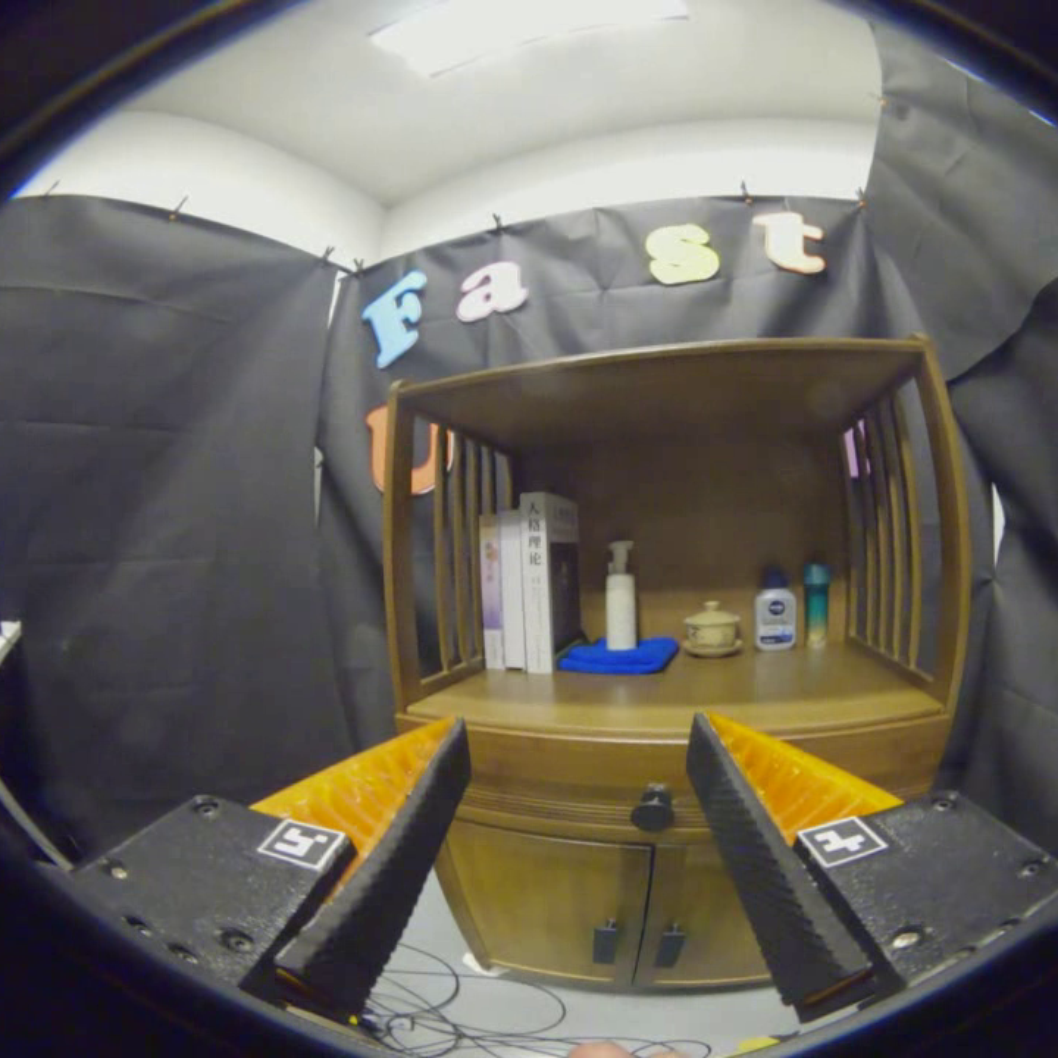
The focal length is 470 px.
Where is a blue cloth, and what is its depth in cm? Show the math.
Position in the image: (585, 659)
Edges: (563, 656), (672, 656)
Size in the image = 672 − 563 = 109 px
Actual size ≈ 14.4 cm
Distance from the camera = focal length × actual size / size in the image = 470 × 14.4 / 109 = 62.1 cm
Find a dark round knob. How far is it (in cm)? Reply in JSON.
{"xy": [650, 813], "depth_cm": 32.2}
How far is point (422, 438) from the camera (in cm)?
117.0
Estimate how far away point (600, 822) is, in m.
0.362
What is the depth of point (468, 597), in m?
0.619
